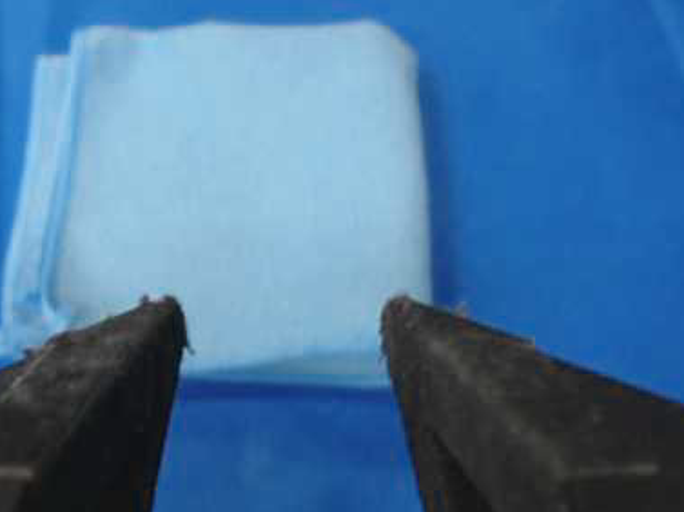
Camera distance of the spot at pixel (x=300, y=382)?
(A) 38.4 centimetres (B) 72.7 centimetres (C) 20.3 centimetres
A
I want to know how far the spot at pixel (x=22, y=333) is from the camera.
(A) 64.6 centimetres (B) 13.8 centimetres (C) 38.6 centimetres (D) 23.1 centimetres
C
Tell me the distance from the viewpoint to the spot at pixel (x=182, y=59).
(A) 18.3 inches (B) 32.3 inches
A
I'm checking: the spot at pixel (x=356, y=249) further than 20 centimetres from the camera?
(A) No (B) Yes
B
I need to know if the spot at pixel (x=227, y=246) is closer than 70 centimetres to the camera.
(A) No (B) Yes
B
